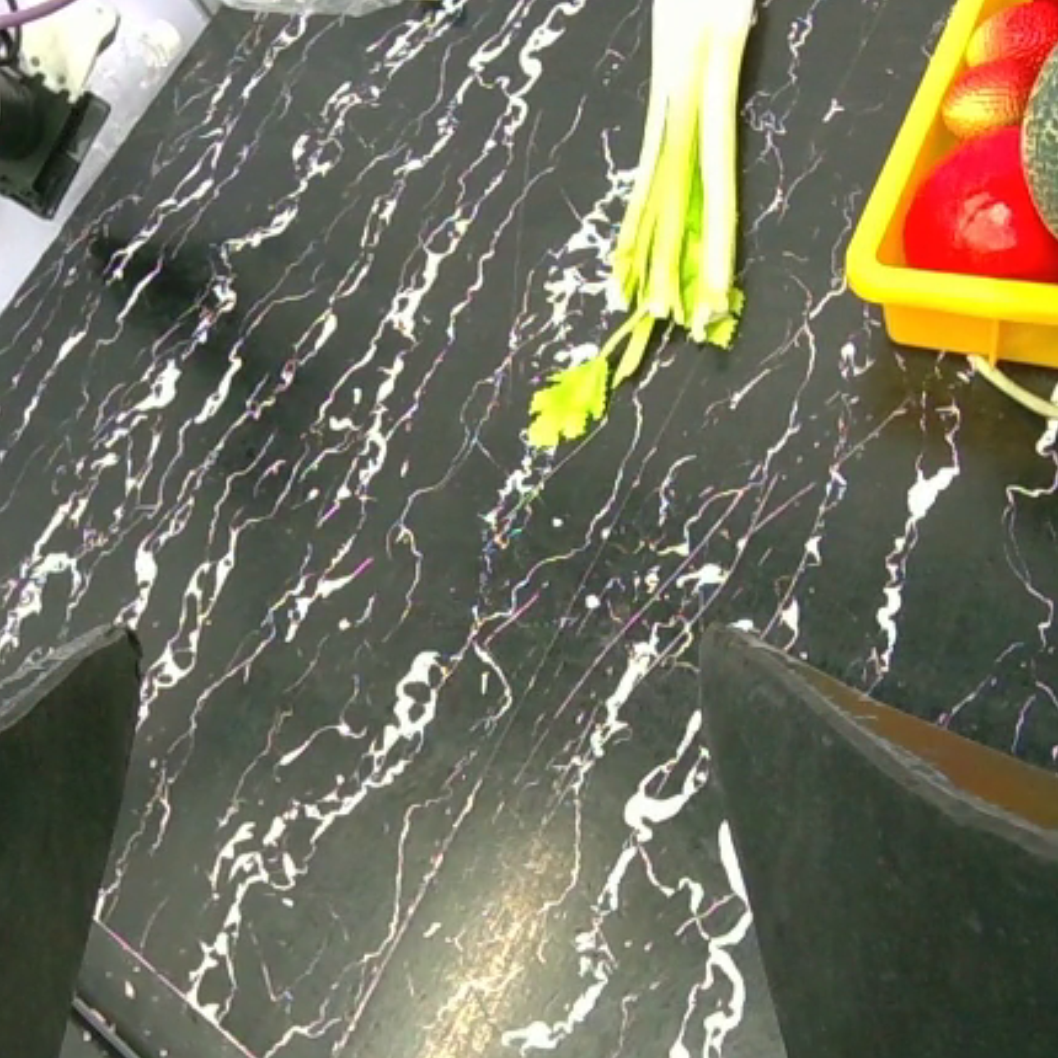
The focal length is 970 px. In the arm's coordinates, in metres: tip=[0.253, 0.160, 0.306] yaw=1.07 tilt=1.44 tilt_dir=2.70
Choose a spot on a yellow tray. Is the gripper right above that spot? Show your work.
Yellow tray: pixel (1039, 323)
Where the gripper would land: (744, 937)
Gap right in the picture ≈ 0.159 m
Gap up in the picture ≈ 0.205 m
Picture right, in the arm's axes = (cos(yaw), sin(yaw)) = (cos(1.07), sin(1.07)) = (0.480, 0.877)
Picture up, in the arm's axes = (-sin(yaw), cos(yaw)) = (-0.877, 0.480)
Move = gap right * picture right + gap up * picture up = 0.159 * (0.480, 0.877) + 0.205 * (-0.877, 0.480) = (-0.103, 0.238) m
Goal = tip + move = (0.253, 0.160) + (-0.103, 0.238) = (0.150, 0.398) m
Distance to move = sqrt((-0.103)^2 + 0.238^2) = 0.259 m
Lined up (within 0.02 m)? 0.259 >= 0.02, so no
